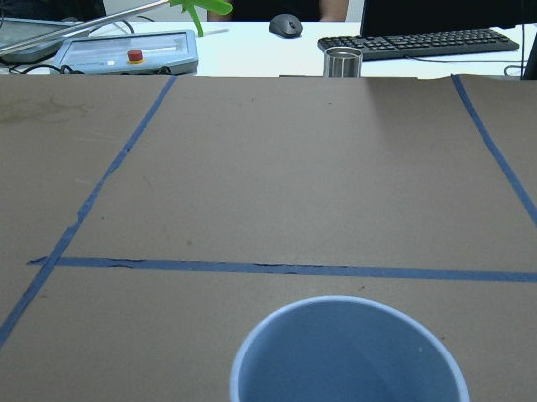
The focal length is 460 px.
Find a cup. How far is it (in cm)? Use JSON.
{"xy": [345, 386], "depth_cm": 20.9}
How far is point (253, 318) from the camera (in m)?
0.31
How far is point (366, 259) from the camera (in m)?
0.36
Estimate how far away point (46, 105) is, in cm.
59.3
